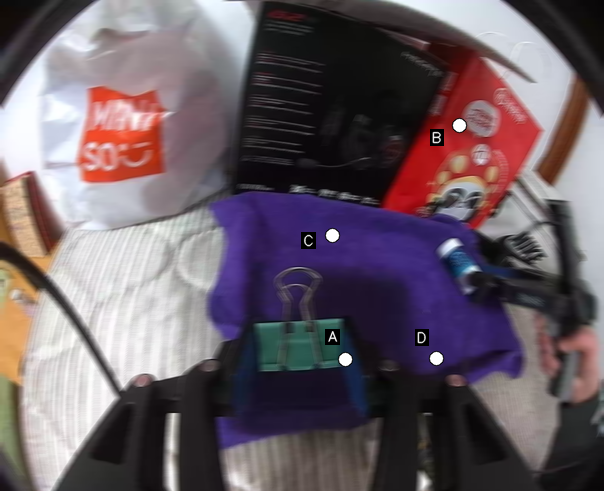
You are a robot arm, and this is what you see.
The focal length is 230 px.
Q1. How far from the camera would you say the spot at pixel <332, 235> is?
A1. 25.4 cm

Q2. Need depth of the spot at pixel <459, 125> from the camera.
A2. 19.4 cm

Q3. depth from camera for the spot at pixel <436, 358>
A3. 19.1 cm

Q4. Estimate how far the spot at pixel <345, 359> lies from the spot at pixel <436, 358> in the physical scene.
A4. 16.1 cm

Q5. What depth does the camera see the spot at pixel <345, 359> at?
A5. 9.9 cm

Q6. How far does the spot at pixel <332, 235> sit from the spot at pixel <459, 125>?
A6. 21.7 cm

